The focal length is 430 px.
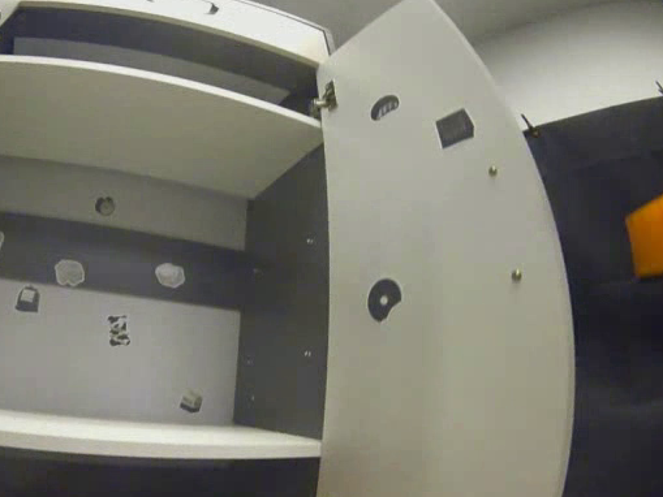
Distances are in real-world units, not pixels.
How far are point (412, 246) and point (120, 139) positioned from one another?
0.450m

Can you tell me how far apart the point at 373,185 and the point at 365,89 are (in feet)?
0.533

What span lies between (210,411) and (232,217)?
0.385 metres

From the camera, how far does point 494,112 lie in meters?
0.342

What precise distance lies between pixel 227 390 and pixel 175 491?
0.208m

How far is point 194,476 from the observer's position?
1.662 feet

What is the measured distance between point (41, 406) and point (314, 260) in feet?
1.487

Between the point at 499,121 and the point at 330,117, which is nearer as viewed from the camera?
the point at 499,121

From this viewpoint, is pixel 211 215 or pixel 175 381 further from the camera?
pixel 211 215

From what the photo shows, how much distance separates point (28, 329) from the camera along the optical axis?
467 mm

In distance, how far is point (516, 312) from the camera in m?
0.282

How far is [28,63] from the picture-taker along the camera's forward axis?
0.363 m

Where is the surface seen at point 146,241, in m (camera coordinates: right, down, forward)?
(-0.290, -0.021, 0.620)

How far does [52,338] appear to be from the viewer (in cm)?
48.6

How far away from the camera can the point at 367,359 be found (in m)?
0.384

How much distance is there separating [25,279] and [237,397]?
0.399 m

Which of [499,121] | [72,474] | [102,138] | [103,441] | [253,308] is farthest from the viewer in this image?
[253,308]

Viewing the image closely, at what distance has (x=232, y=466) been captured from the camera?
515mm

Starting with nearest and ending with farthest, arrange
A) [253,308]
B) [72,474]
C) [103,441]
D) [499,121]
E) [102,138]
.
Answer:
1. [103,441]
2. [499,121]
3. [72,474]
4. [102,138]
5. [253,308]

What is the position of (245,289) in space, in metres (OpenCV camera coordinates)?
(-0.143, 0.077, 0.682)

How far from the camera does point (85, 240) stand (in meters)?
0.559

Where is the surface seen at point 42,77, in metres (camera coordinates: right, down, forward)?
(-0.325, -0.275, 0.396)

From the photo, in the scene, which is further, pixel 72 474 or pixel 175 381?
pixel 175 381
